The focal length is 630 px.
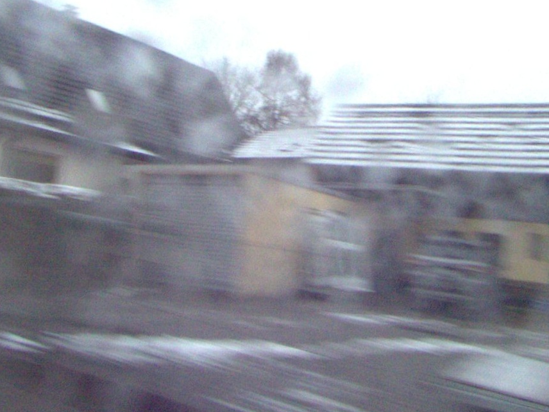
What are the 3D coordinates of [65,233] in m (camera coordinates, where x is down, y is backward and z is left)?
(0.20, -4.74, 1.56)

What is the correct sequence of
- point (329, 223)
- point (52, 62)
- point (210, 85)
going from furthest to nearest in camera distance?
point (210, 85), point (52, 62), point (329, 223)

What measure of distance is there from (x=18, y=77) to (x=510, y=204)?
16564 mm

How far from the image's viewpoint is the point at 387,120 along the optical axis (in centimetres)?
2064

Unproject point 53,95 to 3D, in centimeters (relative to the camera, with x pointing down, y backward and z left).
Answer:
(-377, -2275, 786)

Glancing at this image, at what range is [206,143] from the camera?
28.5m

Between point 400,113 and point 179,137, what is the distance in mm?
10318

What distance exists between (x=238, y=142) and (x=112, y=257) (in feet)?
88.1

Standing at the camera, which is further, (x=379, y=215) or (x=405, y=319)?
(x=379, y=215)

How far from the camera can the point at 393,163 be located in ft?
61.4

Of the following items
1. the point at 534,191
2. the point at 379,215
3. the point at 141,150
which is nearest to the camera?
the point at 534,191

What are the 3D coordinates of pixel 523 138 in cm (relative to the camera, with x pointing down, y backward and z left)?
(-186, -1823, -716)

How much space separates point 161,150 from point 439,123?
454 inches

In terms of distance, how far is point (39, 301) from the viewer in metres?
5.13

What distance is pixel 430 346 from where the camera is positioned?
7839mm

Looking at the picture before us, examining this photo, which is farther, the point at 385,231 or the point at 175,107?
the point at 175,107

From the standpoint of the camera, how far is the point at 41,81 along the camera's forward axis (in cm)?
2269

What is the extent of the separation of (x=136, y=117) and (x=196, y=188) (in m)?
14.0

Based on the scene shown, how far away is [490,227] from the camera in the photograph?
18.7m

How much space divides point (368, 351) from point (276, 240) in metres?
5.85

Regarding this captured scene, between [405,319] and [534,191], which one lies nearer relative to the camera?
[405,319]

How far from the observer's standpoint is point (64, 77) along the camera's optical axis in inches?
941

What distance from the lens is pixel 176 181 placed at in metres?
13.0
